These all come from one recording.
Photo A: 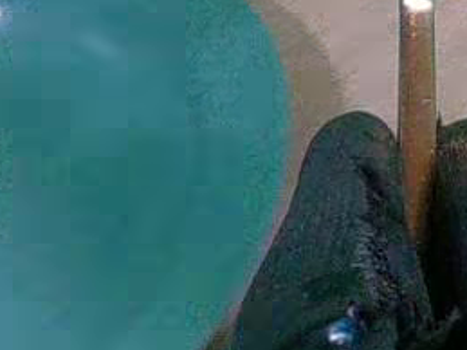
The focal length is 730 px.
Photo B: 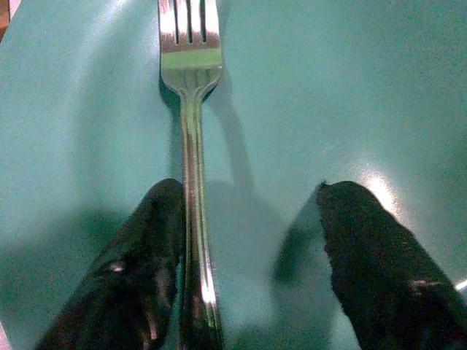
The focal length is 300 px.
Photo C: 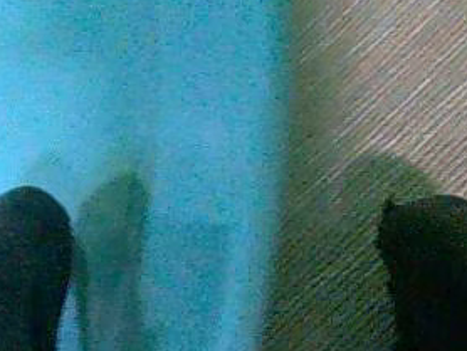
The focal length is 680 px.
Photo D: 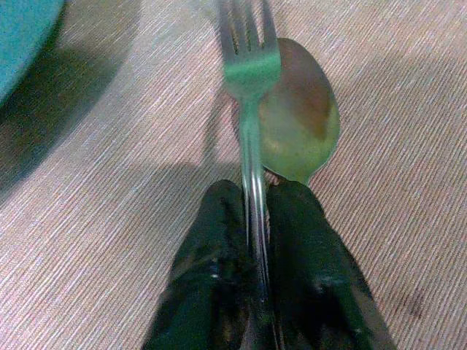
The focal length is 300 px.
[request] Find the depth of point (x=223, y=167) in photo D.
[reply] 10.8 centimeters
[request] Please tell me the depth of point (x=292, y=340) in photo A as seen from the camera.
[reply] 6.2 centimeters
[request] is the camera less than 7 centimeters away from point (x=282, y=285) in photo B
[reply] no
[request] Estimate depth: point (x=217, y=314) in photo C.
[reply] 6.4 centimeters
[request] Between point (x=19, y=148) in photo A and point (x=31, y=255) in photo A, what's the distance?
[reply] 4.1 centimeters
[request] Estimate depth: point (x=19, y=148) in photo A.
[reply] 24.2 centimeters
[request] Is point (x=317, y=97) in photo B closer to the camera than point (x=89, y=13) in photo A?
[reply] yes
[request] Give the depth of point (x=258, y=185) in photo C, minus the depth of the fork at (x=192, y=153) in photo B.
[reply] -2.9 centimeters
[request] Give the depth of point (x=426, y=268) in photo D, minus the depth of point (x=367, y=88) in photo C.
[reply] -2.1 centimeters
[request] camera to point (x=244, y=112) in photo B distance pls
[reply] 11.1 centimeters
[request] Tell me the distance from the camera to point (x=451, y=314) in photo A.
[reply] 6.9 centimeters
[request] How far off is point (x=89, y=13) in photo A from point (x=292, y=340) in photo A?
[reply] 21.7 centimeters
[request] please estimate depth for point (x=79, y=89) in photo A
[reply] 25.0 centimeters
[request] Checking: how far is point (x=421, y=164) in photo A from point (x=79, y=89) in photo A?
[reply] 17.9 centimeters
